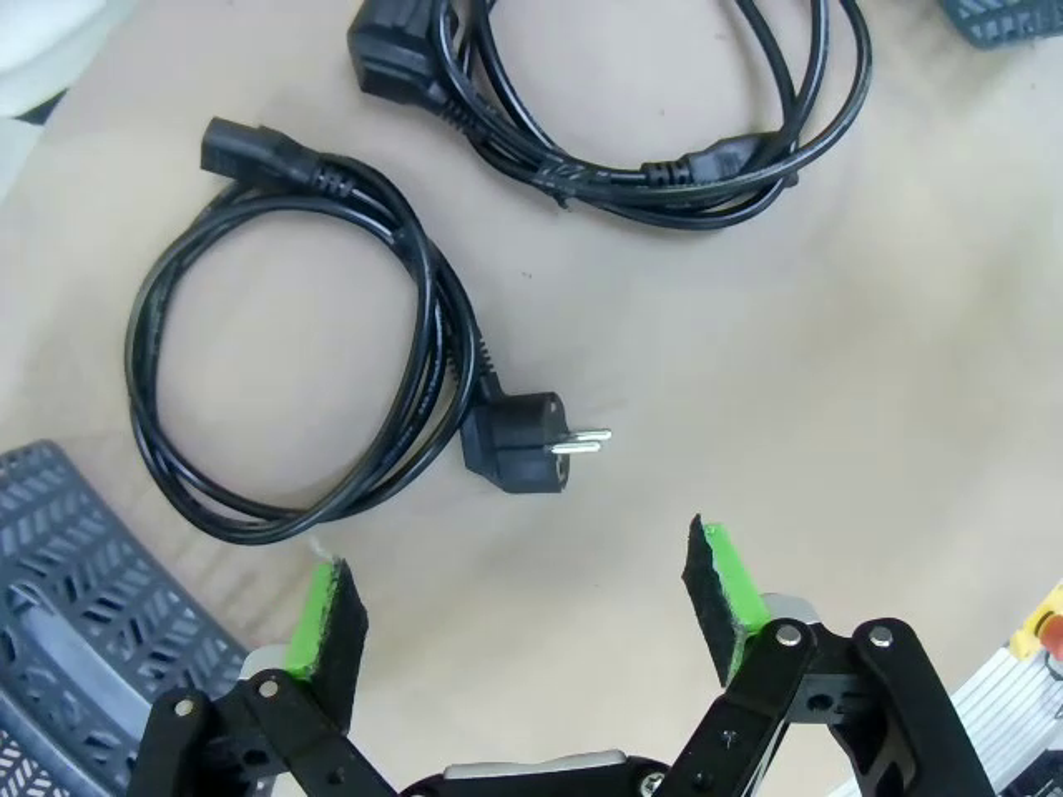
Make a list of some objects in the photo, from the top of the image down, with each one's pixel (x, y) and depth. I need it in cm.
1. coiled black power cable: [412, 52]; 17.3 cm
2. coiled black power cable: [437, 392]; 21.8 cm
3. gray plastic basket: [92, 630]; 18.8 cm

